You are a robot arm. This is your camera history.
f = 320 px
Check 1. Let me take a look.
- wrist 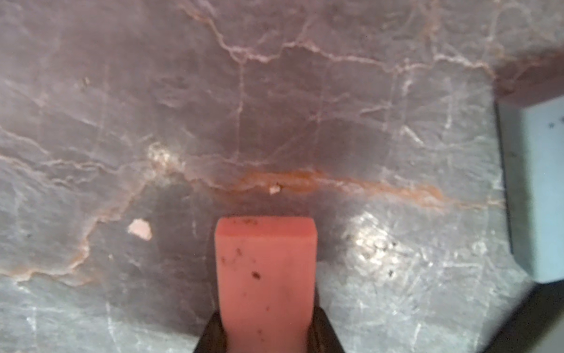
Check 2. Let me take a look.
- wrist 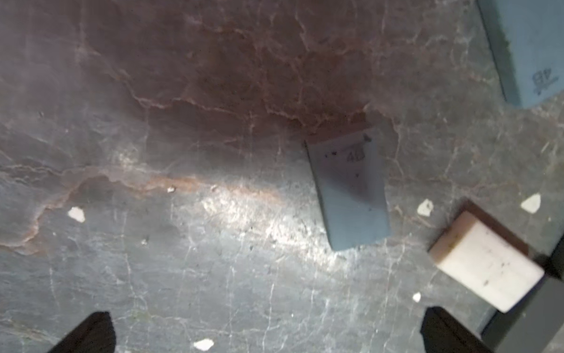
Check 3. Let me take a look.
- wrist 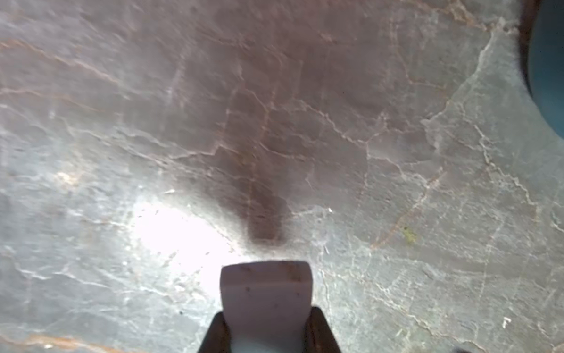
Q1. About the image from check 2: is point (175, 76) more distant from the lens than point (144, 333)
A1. No

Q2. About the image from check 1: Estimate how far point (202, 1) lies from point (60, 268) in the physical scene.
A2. I'd say 8.0 centimeters.

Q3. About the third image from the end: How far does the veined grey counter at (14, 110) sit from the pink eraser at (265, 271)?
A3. 7.2 centimeters or so.

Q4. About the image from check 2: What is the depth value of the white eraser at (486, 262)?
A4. It's roughly 14.2 centimeters from the lens.

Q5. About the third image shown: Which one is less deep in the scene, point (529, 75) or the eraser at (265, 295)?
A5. That would be the eraser at (265, 295).

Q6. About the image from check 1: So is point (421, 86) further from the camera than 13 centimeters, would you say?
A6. No

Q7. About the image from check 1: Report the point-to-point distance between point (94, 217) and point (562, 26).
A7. approx 12.1 centimeters

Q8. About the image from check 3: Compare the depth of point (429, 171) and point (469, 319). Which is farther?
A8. Looks like point (469, 319).

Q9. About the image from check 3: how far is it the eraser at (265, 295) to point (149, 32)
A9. They're about 8.9 centimeters apart.

